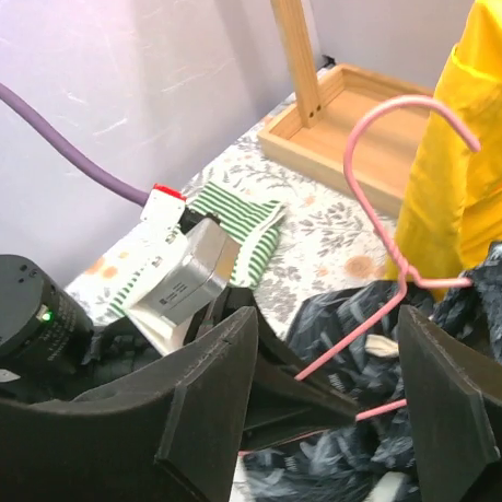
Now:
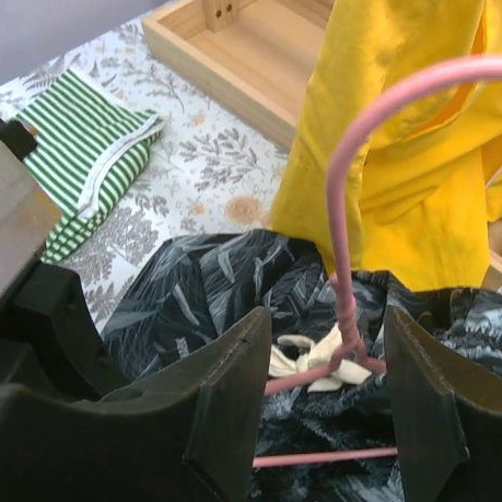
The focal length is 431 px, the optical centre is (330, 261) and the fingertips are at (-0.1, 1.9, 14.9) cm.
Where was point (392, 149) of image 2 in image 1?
[479, 204]
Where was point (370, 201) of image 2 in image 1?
[467, 244]
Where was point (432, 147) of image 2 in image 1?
out of view
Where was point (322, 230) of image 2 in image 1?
[431, 273]
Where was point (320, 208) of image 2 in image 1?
[429, 257]
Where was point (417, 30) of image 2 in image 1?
[486, 129]
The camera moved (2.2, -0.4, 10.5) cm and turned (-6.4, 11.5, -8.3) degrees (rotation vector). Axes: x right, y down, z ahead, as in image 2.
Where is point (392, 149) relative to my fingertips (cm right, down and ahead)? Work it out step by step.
Match in image 1: (479, 204)
Lens distortion: small
Corrected for the turn = (479, 204) rotated by (6.4, -11.5, 8.3) degrees = (399, 174)
Shift in y = 174 − 149 = 25 px
Pixels from centre = 174 − 261 = -87 px
Depth = (focal length × move down − pixels from centre × move ahead) ÷ shift = (431 × (-0.4) − (-87) × 10.5) ÷ 25 = (-172.4 − (-913.5)) ÷ 25 = 741.1 ÷ 25 = 29.6 cm
Right of the camera = (x − centre x) × depth ÷ focal length = (392 − 330) × 29.6 ÷ 431 = 4.3 cm
Down from the camera = (y − centre y) × depth ÷ focal length = (149 − 261) × 29.6 ÷ 431 = -7.7 cm
Offset = (right, down, depth) − fingertips = (4.3, -7.7, 29.6) − (-0.1, 1.9, 14.9) = (4.4, -9.6, 14.7) cm
Between the fingers? no
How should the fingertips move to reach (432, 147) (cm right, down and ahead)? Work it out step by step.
Match in image 1: out of view, so can't triangulate
Depth ≈ 36.8 cm
Right of the camera ≈ 8.7 cm
Down from the camera ≈ -9.9 cm
Offset = (right, down, depth) − fingertips = (8.7, -9.9, 36.8) − (-0.1, 1.9, 14.9) = (8.8, -11.8, 21.9) cm
Between the fingers? no
